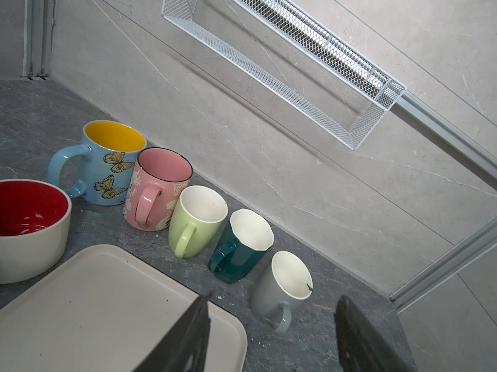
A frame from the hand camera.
- Imagine showing someone this image flipped left-to-right; which object would they see farther right, the grey mug or the handle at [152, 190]?
- the handle
- If you pull the handle toward the centre of the photo, on which side of it are you, right or left?
- right
